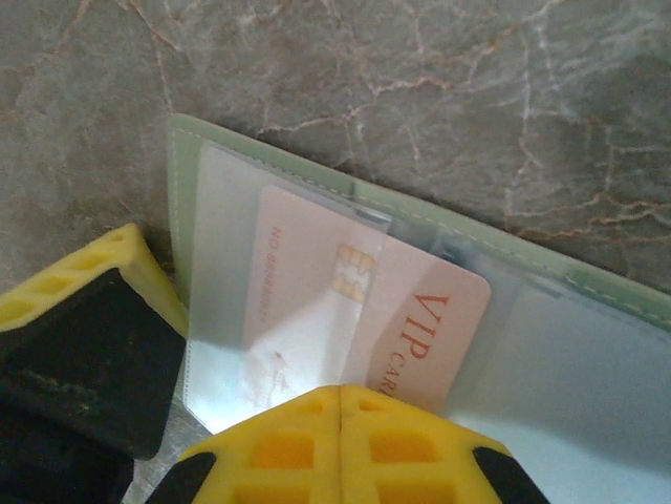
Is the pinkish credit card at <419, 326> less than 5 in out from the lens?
Yes
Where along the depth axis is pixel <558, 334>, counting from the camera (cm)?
7.5 cm
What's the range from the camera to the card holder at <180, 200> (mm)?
127 mm
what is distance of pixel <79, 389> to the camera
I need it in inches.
3.8 in
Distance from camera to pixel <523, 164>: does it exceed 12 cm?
No
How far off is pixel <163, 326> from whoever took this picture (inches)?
4.8 in
